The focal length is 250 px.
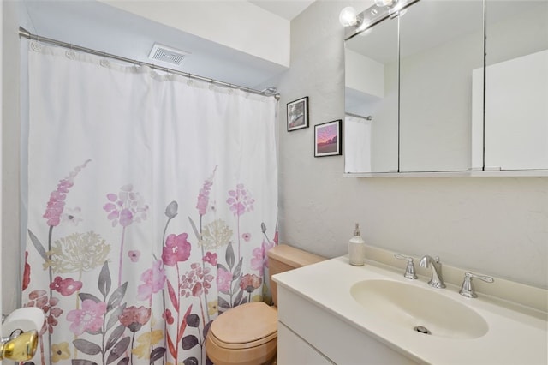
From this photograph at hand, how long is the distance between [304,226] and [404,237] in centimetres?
68

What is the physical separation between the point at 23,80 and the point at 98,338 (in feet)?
4.12

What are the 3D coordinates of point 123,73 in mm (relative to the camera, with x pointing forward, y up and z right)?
(1315, 572, -788)

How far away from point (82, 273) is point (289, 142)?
1.43 m

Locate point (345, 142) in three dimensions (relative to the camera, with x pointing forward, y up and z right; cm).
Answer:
(145, 23, 41)

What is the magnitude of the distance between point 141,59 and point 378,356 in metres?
2.10

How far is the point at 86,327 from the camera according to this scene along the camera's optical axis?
1.21 m

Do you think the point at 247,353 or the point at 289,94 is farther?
the point at 289,94

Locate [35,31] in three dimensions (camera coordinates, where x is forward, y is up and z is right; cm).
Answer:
(138, 83, -131)

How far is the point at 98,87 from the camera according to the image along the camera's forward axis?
125 cm

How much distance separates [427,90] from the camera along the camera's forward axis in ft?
3.62

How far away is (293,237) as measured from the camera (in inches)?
72.4

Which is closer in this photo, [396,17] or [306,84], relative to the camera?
[396,17]

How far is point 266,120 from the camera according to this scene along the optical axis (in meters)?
1.85

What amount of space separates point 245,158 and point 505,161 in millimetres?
1340

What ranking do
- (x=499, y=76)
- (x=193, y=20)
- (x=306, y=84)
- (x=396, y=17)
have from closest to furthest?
1. (x=499, y=76)
2. (x=396, y=17)
3. (x=193, y=20)
4. (x=306, y=84)

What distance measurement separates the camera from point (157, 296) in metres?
1.42

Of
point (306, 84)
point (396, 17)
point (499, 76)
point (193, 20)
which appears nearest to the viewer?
point (499, 76)

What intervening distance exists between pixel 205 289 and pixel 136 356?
46cm

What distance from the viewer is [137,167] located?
1.34m

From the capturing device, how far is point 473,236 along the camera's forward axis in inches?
39.1

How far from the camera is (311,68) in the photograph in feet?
5.48

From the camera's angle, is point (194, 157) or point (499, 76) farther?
point (194, 157)
